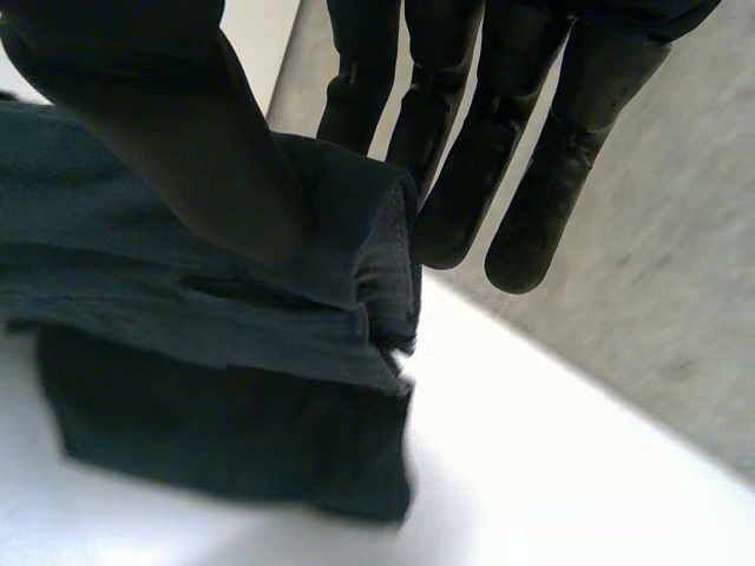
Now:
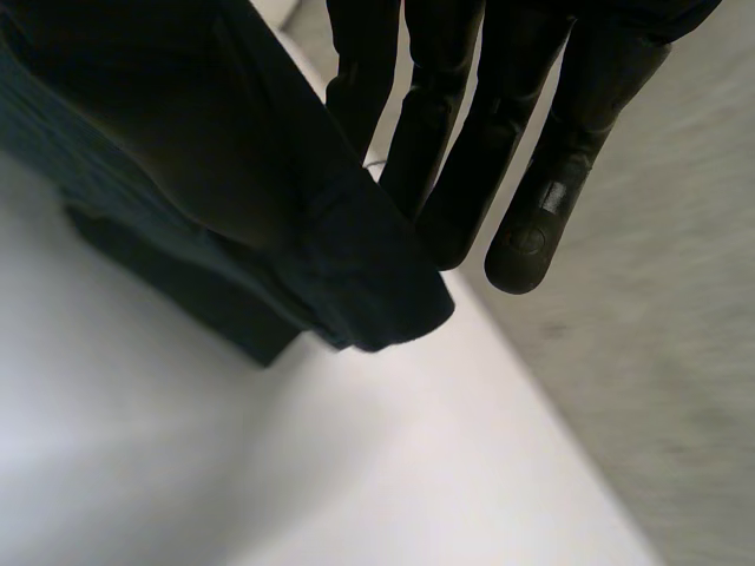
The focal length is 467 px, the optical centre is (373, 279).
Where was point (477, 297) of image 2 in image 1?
[567, 362]
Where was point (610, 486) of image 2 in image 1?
out of view
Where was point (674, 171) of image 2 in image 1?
[743, 146]
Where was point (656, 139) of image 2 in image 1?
[704, 121]
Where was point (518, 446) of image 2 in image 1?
[729, 542]
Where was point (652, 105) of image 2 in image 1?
[682, 89]
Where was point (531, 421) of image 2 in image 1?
[716, 497]
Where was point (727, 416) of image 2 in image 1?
out of view
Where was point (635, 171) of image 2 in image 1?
[695, 162]
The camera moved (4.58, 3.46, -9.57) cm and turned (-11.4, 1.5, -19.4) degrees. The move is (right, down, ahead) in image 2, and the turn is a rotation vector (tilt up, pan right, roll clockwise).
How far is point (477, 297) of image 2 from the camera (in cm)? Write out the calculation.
Same point in image 1: (567, 362)
Lens distortion: small
Without the rotation = (567, 362) rotated by (11.4, -1.5, 19.4) degrees = (526, 325)
Disparity in x = 526 - 477 = 49 px
Pixels from centre = 526 - 373 = 153 px
Depth = (focal length · move right - pixels from centre · move ahead) / disparity = (467 · 4.58 - 153 · (-9.57)) / 49 = (2138.86 - (-1464.21)) / 49 = 3603.07 / 49 = 73.5 cm
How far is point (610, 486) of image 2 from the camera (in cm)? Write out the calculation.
Same point in image 1: out of view, so can't triangulate
Depth ≈ 61.5 cm
